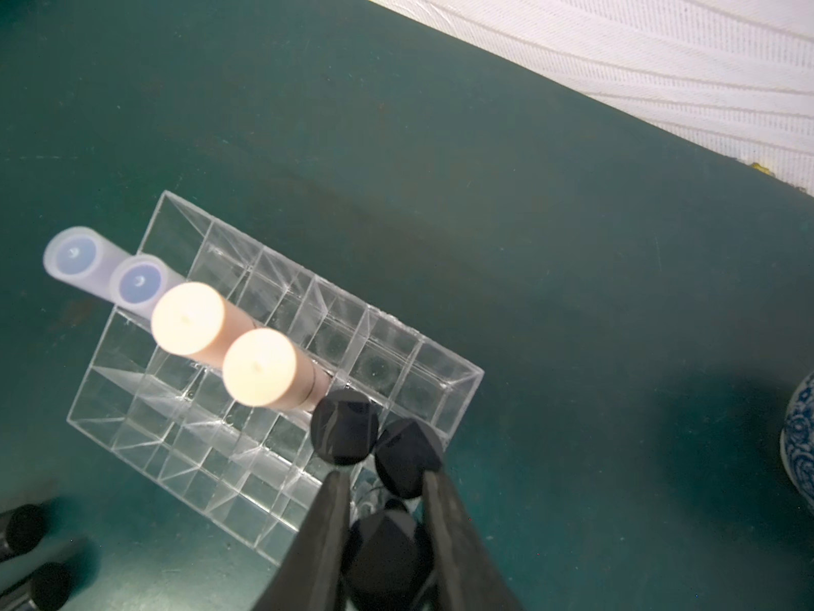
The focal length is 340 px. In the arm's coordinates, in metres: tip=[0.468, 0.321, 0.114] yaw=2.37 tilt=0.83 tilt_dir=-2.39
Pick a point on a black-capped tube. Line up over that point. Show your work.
Black-capped tube: pixel (385, 555)
Where the gripper would land: (372, 466)
Gap right in the picture ≈ -0.001 m
Gap up in the picture ≈ -0.006 m
Picture right, in the arm's axes = (cos(yaw), sin(yaw)) = (cos(2.37), sin(2.37)) = (-0.717, 0.697)
Picture up, in the arm's axes = (-sin(yaw), cos(yaw)) = (-0.697, -0.717)
Move = gap right × picture right + gap up × picture up = -0.001 × (-0.717, 0.697) + (-0.006) × (-0.697, -0.717) = (0.005, 0.004) m
New position = tip + move = (0.468, 0.321) + (0.005, 0.004) = (0.473, 0.325) m
Length of the move = √(0.005² + 0.004²) = 0.006 m
Lined up to begin with (within 0.02 m)? 0.006 < 0.02, so yes
